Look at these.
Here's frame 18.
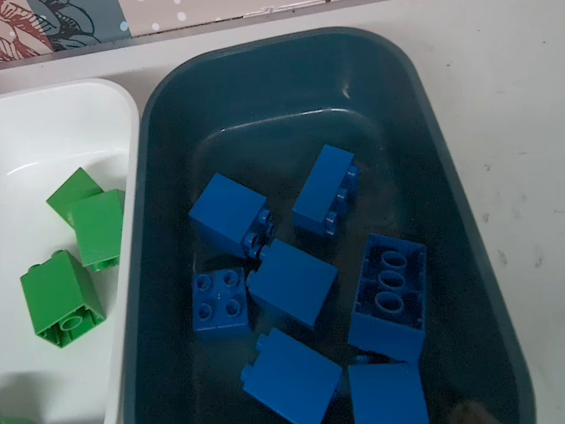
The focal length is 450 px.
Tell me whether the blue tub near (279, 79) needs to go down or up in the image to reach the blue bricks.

down

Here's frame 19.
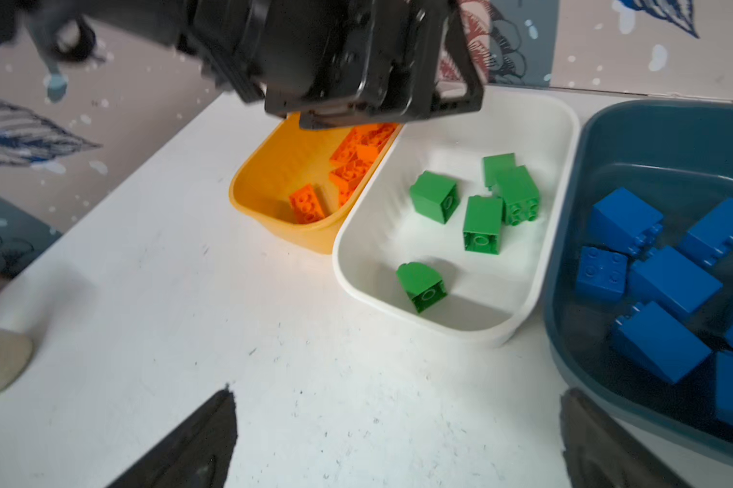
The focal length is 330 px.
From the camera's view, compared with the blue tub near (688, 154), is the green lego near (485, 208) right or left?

left

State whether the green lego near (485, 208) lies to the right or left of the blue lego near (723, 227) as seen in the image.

left

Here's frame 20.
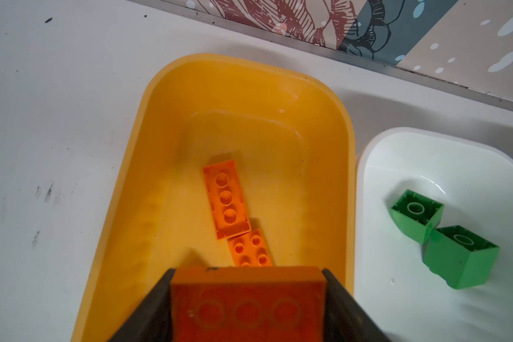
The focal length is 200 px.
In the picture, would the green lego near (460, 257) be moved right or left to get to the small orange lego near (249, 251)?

left

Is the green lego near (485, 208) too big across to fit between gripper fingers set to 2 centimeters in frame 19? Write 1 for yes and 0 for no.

1

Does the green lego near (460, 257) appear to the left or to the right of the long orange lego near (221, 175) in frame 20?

right

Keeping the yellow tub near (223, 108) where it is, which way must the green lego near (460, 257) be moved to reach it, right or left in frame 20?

left

